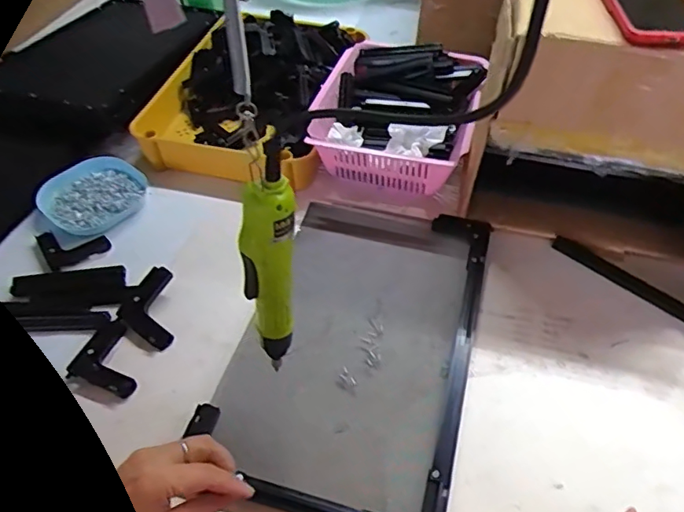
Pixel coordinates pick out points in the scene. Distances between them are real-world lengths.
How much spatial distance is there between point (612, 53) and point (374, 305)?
351 mm

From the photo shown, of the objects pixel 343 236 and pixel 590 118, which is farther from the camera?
pixel 343 236

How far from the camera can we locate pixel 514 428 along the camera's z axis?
0.545 metres

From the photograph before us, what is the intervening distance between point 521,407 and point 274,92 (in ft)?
1.962

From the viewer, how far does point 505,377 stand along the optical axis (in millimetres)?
582

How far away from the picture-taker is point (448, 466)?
0.511 metres

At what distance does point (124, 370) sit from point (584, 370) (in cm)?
49.8

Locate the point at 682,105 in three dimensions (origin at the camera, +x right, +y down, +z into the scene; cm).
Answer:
(33.6, -14.9, 53.5)

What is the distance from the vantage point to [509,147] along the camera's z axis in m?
0.620

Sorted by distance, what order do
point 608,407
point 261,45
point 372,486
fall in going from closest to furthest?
1. point 372,486
2. point 608,407
3. point 261,45

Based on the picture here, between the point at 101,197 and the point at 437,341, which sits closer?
the point at 437,341

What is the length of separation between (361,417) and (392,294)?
150 millimetres

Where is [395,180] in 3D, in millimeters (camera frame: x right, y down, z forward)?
(73, -103, 739)

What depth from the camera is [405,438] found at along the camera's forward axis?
538 mm

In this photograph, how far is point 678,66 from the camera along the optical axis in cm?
50.8

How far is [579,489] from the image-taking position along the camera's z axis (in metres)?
0.506

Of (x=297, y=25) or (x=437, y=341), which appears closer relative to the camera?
(x=437, y=341)

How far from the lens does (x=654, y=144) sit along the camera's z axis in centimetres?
58.1

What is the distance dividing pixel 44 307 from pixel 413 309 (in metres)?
0.432

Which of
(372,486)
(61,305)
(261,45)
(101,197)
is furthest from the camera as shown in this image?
(261,45)

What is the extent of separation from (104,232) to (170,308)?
168 mm

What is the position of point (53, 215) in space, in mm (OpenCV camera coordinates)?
(-386, -54, 724)

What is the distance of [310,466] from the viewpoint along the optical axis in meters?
0.514
